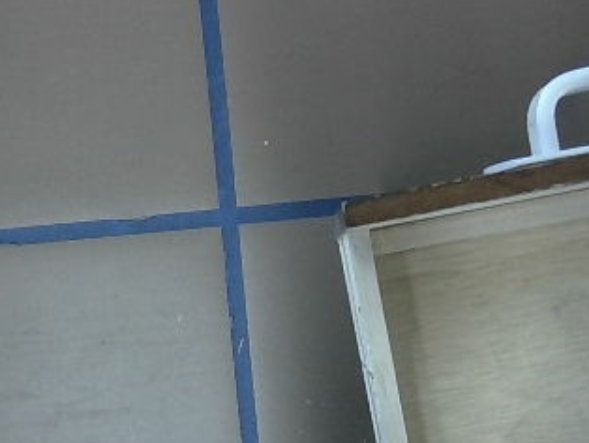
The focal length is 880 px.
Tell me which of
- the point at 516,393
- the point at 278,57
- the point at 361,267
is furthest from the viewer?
the point at 278,57

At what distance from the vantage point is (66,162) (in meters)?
0.49

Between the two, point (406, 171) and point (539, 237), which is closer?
point (539, 237)

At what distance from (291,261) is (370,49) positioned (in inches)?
4.85

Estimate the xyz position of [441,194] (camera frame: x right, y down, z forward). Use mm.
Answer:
(52, -9, 313)

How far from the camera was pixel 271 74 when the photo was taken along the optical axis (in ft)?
1.60

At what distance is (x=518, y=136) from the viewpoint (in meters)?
0.49

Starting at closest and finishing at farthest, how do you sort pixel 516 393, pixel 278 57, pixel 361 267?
pixel 361 267, pixel 516 393, pixel 278 57

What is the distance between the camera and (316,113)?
0.49m

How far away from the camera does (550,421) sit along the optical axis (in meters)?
0.37

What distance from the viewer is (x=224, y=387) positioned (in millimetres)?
494

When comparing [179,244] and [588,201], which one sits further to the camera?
[179,244]

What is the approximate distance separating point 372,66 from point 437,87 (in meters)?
0.04

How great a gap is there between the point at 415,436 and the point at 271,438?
0.14 m

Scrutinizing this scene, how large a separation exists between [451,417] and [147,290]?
0.20 m

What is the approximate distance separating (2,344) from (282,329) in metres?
0.16

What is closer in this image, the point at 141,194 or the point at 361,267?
the point at 361,267

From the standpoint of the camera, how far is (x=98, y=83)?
488 mm

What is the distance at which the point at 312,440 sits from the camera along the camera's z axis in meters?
0.49

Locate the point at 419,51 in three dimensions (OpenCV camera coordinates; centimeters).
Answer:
(6.8, -9.2, 48.9)

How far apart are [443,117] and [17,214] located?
0.24m

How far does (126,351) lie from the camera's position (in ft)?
1.62

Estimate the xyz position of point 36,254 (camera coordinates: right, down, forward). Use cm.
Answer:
(-14.5, 1.8, 49.1)
